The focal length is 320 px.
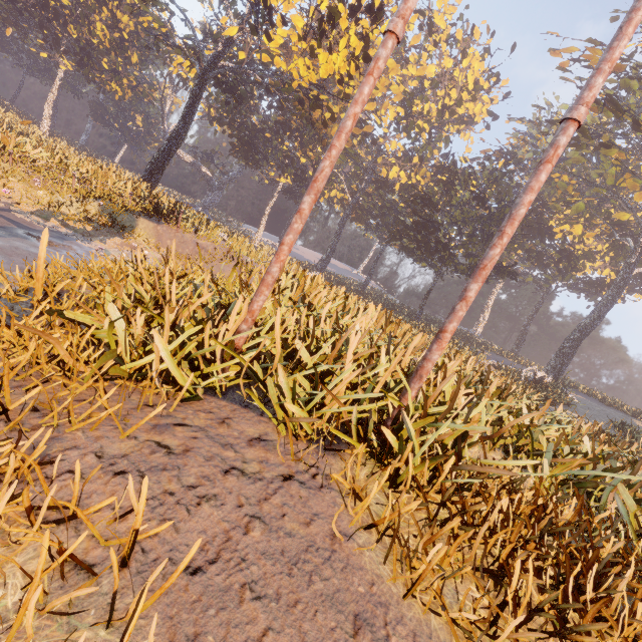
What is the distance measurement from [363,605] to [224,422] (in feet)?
6.56

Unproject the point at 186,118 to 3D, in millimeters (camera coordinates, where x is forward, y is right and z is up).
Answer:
(23703, -9963, 14926)

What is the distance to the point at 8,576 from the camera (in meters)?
1.54

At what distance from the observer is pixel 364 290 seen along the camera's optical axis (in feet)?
166

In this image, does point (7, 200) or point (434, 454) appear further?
point (7, 200)

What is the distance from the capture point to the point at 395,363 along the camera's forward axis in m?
3.62

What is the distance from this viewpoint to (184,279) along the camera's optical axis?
20.5 feet

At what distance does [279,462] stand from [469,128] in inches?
2062

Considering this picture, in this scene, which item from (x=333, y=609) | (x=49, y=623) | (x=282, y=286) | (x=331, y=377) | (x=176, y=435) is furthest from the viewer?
(x=282, y=286)

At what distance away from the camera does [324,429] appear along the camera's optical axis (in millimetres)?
3375

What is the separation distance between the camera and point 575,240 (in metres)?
39.6

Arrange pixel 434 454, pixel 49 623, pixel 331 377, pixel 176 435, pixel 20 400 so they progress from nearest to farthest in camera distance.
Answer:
pixel 49 623, pixel 20 400, pixel 176 435, pixel 434 454, pixel 331 377

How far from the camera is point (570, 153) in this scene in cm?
2909

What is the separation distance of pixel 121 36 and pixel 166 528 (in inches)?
2305

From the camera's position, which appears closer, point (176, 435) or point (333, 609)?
point (333, 609)

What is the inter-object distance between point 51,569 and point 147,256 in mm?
13212

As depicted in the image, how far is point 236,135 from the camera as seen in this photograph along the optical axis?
40562 mm

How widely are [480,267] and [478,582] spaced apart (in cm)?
280

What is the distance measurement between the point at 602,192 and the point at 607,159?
259 cm

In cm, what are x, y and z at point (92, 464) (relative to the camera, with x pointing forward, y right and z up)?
(222, -158, -99)

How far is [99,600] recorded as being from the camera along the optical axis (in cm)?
152

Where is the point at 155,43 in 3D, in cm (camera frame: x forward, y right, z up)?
(2589, -1331, 2237)

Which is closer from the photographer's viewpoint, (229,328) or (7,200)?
(229,328)
